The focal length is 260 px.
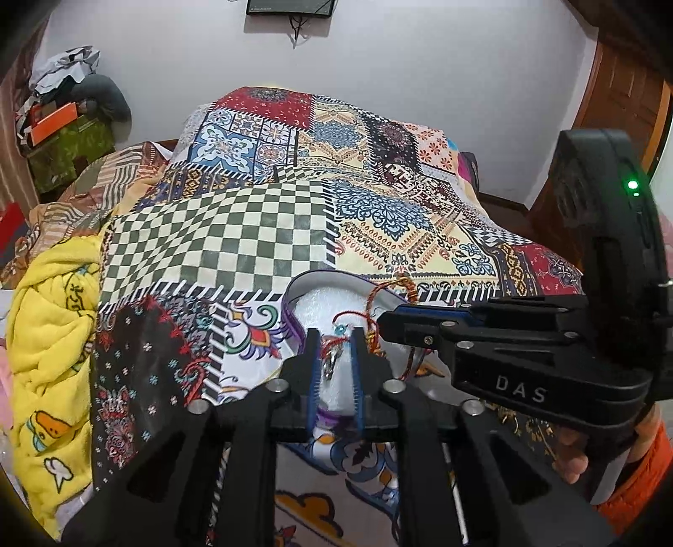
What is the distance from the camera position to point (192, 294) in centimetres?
16.9

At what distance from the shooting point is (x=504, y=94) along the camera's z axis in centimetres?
108.8

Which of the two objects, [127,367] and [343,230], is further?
[343,230]

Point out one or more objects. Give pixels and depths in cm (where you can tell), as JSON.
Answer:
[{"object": "patchwork bedspread", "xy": [378, 211], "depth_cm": 25.1}, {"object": "yellow blanket", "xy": [46, 336]}, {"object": "round jewelry box", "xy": [294, 290], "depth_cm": 16.5}]

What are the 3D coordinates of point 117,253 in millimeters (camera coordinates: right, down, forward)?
(-236, -19, 201)

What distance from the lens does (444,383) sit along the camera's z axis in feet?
0.558

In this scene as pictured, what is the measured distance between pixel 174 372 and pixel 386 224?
21.7 centimetres

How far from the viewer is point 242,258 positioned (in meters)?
0.195

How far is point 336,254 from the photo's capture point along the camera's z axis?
219 millimetres

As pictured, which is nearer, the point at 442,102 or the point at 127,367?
the point at 127,367

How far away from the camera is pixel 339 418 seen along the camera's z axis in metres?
0.119

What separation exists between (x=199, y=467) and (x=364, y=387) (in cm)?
5.7

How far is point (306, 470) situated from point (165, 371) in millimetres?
112

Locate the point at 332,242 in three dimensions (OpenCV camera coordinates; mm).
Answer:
(-5, -24, 222)

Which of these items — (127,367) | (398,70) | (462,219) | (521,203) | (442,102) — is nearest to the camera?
(127,367)

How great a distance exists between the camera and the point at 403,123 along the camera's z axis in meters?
0.691

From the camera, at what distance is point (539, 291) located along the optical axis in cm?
25.1

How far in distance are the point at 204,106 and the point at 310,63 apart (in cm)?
83.6
